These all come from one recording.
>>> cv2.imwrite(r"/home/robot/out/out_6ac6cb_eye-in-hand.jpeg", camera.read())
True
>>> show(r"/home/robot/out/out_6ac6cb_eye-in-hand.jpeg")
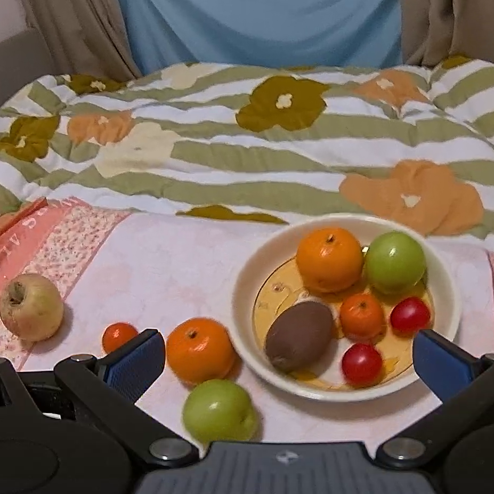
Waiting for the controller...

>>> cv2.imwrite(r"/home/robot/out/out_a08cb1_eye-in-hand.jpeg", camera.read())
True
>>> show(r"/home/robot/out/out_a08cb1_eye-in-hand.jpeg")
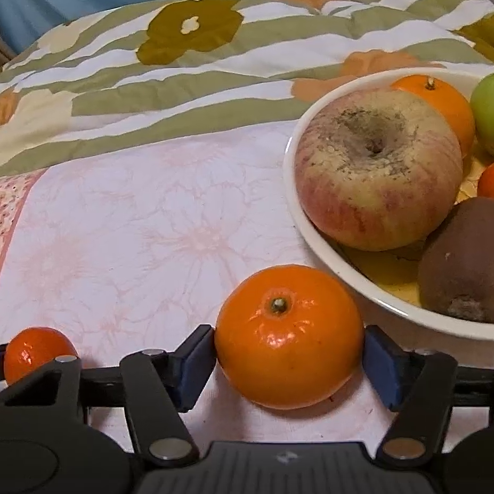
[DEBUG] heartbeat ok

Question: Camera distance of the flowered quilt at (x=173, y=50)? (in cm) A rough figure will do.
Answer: 75 centimetres

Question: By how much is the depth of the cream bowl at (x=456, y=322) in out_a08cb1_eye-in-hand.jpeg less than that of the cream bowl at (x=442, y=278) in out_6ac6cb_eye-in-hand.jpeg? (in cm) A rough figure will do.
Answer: 20 centimetres

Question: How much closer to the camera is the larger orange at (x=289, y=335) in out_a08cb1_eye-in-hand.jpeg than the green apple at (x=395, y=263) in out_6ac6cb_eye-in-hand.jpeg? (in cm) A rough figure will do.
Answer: 20 centimetres

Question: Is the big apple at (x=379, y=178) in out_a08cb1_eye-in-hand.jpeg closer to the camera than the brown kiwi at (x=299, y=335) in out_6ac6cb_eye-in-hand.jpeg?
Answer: yep

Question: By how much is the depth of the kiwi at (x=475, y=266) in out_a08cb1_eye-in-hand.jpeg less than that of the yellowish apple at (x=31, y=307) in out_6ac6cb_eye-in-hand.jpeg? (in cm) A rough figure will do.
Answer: 19 centimetres

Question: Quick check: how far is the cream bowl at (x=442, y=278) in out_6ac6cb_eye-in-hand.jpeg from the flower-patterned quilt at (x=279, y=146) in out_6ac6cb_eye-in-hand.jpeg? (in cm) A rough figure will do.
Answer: 65 centimetres

